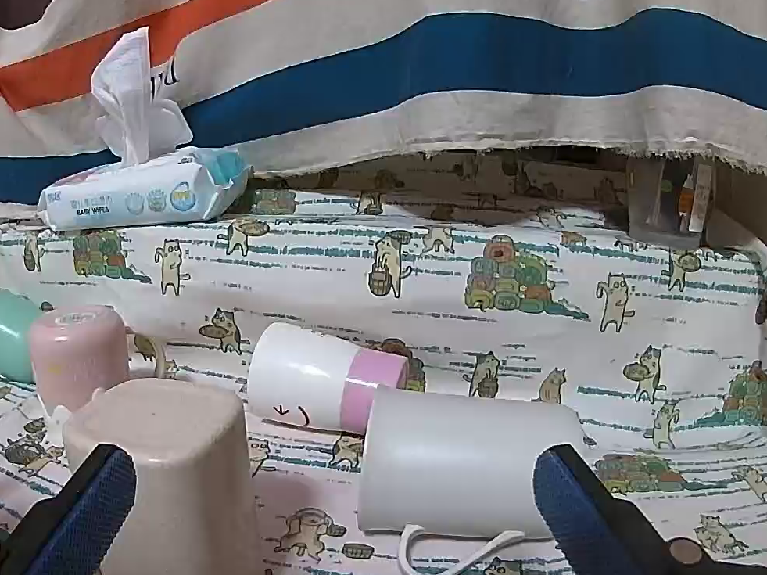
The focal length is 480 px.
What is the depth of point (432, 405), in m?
0.236
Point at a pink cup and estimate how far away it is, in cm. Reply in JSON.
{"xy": [77, 355], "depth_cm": 30.9}
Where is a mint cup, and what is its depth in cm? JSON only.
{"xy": [1, 332], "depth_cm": 41.1}
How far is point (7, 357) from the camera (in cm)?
41.2
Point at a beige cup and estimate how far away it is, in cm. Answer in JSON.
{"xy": [173, 508], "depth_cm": 14.8}
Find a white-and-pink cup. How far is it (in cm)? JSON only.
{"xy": [325, 379], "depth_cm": 33.3}
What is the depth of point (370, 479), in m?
0.216
